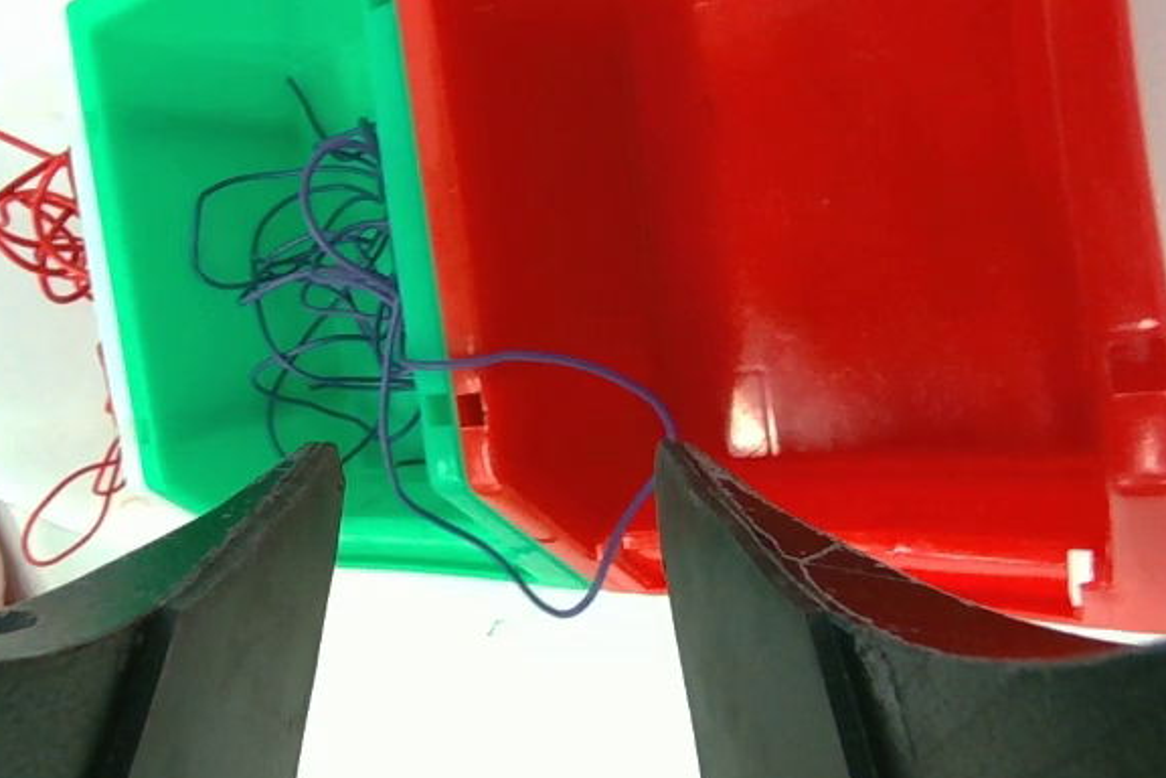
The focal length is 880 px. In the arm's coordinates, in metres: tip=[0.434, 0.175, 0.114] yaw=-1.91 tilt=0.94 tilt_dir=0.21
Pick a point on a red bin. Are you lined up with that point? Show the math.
Red bin: at (863, 173)
Going straight down, the gripper lands at: (715, 384)
Error right in the image ≈ 0.035 m
Error up in the image ≈ 0.052 m
Image right, in the arm's axes = (cos(yaw), sin(yaw)) = (cos(-1.91), sin(-1.91)) = (-0.333, -0.943)
Image up, in the arm's axes = (-sin(yaw), cos(yaw)) = (0.943, -0.333)
Move = error right × image right + error up × image up = 0.035 × (-0.333, -0.943) + 0.052 × (0.943, -0.333) = (0.037, -0.050) m
Goal = tip + move = (0.434, 0.175) + (0.037, -0.050) = (0.471, 0.125) m
Length of the move = √(0.037² + (-0.050)²) = 0.062 m
Lined up (within 0.02 m)? 0.062 ≥ 0.02, so no
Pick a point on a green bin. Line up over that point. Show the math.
Green bin: at (175, 71)
Going straight down, the gripper lands at: (715, 384)
Error right in the image ≈ -0.145 m
Error up in the image ≈ 0.087 m
Image right, in the arm's axes = (cos(yaw), sin(yaw)) = (cos(-1.91), sin(-1.91)) = (-0.333, -0.943)
Image up, in the arm's axes = (-sin(yaw), cos(yaw)) = (0.943, -0.333)
Move = error right × image right + error up × image up = -0.145 × (-0.333, -0.943) + 0.087 × (0.943, -0.333) = (0.130, 0.108) m
Goal = tip + move = (0.434, 0.175) + (0.130, 0.108) = (0.564, 0.283) m
Length of the move = √(0.130² + 0.108²) = 0.169 m
Already lined up (within 0.02 m)? 0.169 ≥ 0.02, so no
